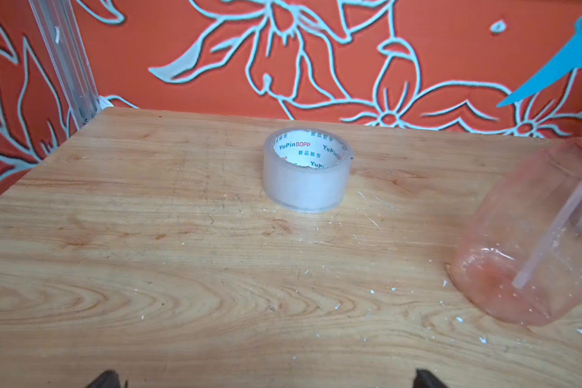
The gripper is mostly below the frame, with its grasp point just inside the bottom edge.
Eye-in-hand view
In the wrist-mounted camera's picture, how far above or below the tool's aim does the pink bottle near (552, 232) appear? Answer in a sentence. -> Aligning the fingers with the pink bottle near (552, 232), as seen in the wrist camera, takes a vertical move of 3 mm up.
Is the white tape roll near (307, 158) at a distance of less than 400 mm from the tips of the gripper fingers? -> yes
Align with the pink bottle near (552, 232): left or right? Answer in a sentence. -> The lateral correction needed for the pink bottle near (552, 232) is to the right.
